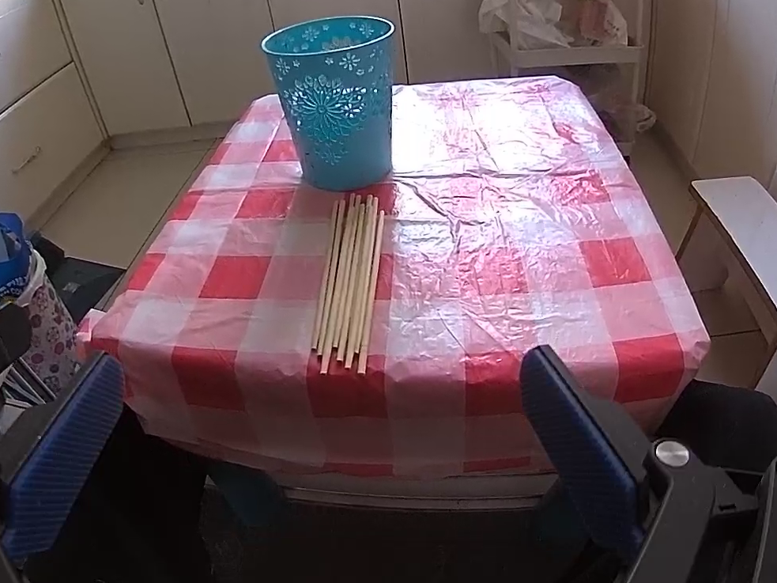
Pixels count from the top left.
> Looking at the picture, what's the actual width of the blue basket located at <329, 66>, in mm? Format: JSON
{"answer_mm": 109}
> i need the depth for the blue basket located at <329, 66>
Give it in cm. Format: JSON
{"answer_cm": 42}
